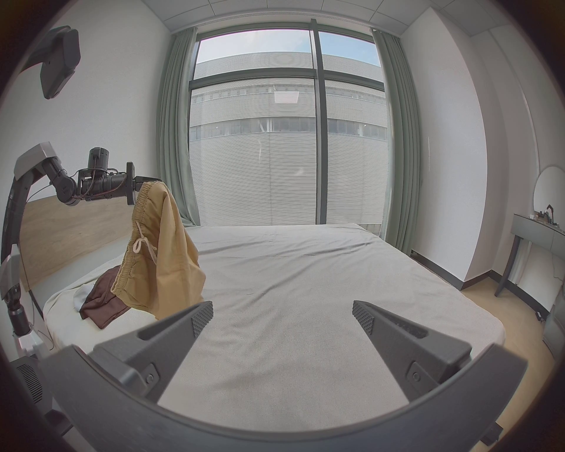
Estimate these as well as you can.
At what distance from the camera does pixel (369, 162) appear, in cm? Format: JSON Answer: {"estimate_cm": 136.7}
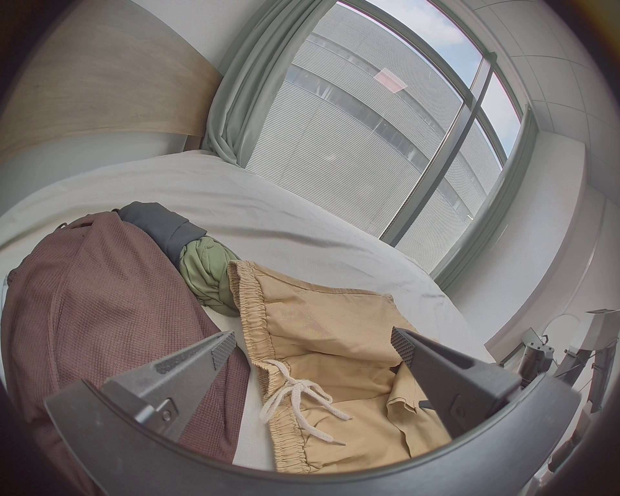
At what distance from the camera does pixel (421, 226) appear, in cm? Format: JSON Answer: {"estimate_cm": 131.7}
